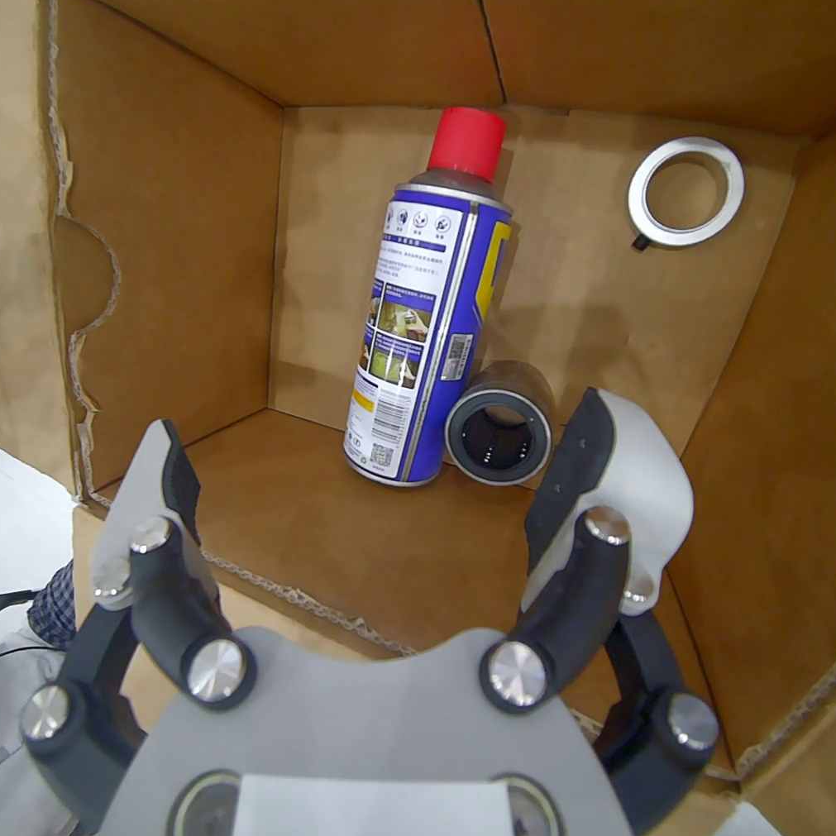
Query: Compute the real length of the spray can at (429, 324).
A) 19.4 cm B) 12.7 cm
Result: A
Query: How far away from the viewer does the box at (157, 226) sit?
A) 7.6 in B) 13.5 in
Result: A
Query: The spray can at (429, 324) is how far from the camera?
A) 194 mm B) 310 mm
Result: A
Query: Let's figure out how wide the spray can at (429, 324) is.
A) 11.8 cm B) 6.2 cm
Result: B
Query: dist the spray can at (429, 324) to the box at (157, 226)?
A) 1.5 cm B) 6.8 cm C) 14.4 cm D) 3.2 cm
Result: C
